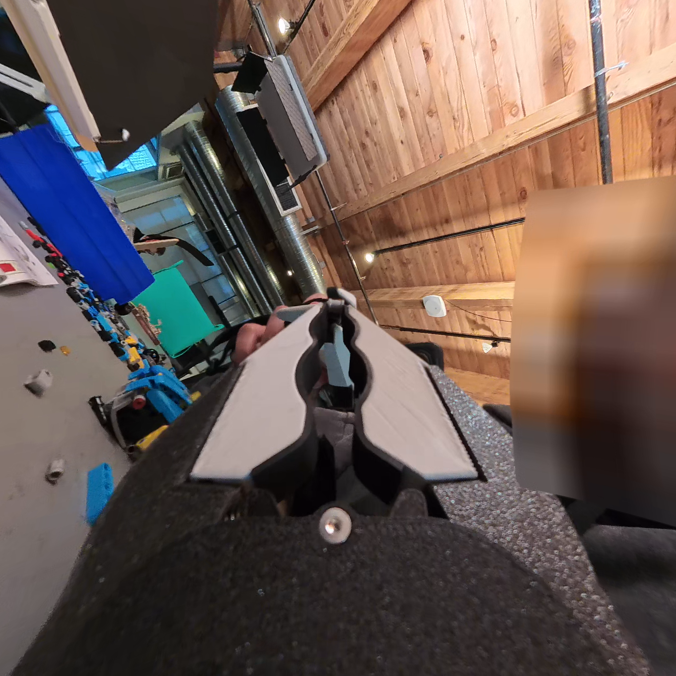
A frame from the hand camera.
(1) Check which of the point at (271, 212) and the blue bin at (72, 213) is farther from the camera.
Solution: The point at (271, 212).
(2) Check which of the blue model at (155, 395) and the blue brick at (99, 491) is farther from the camera.
Solution: The blue model.
(3) Check which of the point at (359, 671) and the point at (407, 293) is farther from the camera.
Solution: The point at (407, 293).
(4) Check which of the point at (601, 139) and the point at (583, 43) is farther from the camera.
Solution: The point at (583, 43).
(5) The point at (262, 100): more than 40 cm from the lens or not?
Solution: yes
(6) is the point at (301, 129) closer than 40 cm to the camera
Solution: no
(7) What is the distance between the point at (301, 129) and the blue bin at (72, 213), measured point to point?
Solution: They're about 57.4 cm apart.
